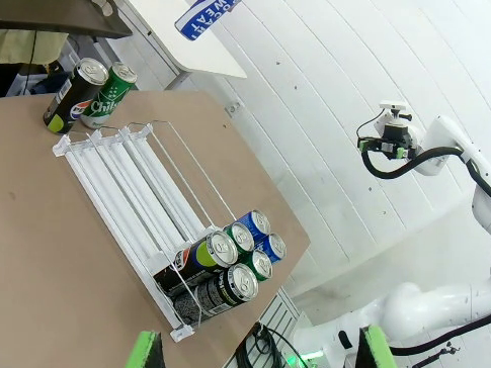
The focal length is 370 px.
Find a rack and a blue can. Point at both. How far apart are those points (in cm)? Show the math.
Rack: pixel (153, 222), depth ~ 64.6 cm
Blue can: pixel (272, 244), depth ~ 63.7 cm
Difference in the image plane ~ 21.4 cm
Depth difference = 64.6 - 63.7 = 0.9 cm
Distance = sqrt(difference in the image plane**2 + depth difference**2) = sqrt(21.4**2 + 0.9**2) = 21.4 cm
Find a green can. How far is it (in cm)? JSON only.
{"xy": [121, 79], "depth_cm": 56.8}
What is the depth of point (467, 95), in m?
1.507
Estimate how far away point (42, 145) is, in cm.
55.2
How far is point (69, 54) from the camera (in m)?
2.050
